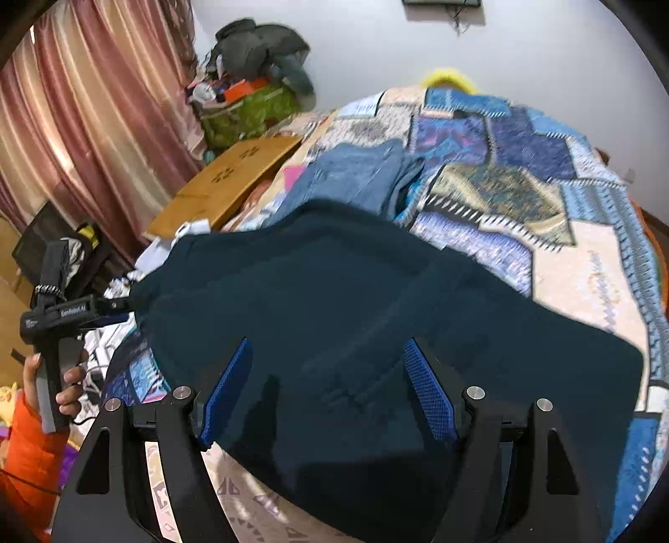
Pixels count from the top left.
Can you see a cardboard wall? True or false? False.
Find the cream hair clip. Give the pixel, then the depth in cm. I don't see a cream hair clip.
